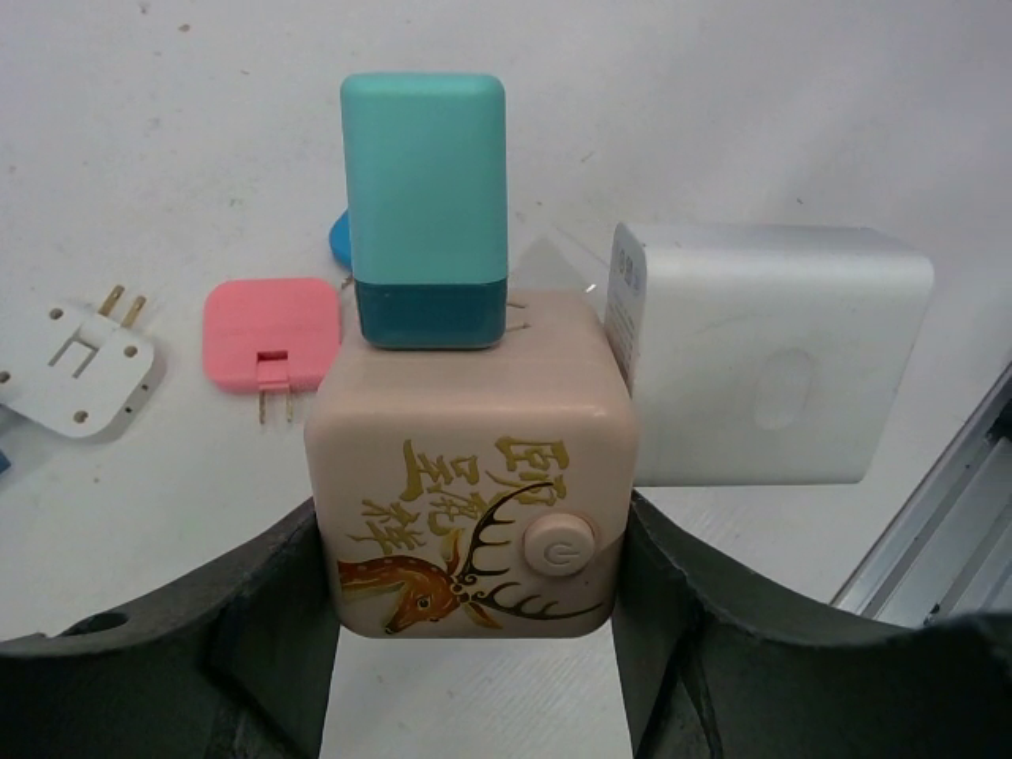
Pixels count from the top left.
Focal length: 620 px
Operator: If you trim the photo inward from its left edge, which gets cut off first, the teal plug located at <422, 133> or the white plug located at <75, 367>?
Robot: The white plug.
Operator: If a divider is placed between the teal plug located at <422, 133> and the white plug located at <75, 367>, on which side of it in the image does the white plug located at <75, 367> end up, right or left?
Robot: Left.
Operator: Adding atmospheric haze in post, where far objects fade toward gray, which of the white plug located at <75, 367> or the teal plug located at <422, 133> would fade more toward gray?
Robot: The white plug.
